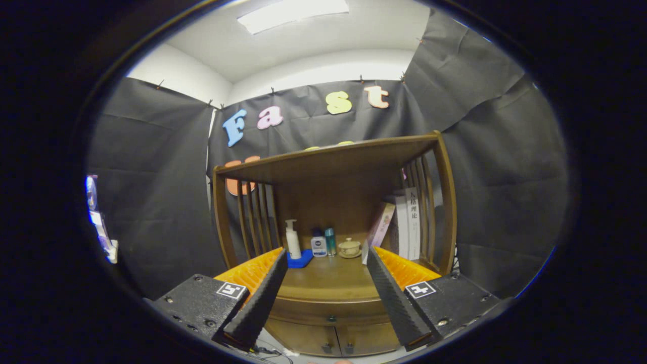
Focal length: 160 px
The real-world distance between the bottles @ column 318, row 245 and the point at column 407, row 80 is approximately 1549 mm.
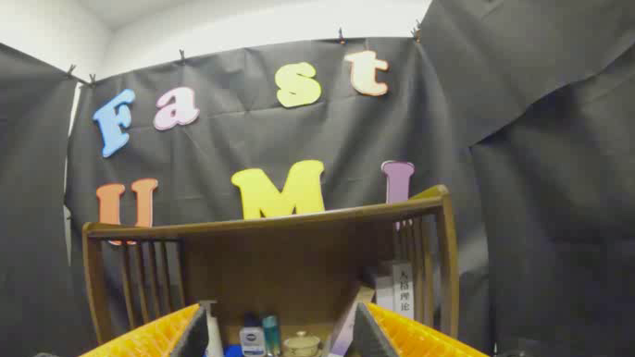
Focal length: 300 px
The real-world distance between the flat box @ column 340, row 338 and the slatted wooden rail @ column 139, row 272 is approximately 434 mm.
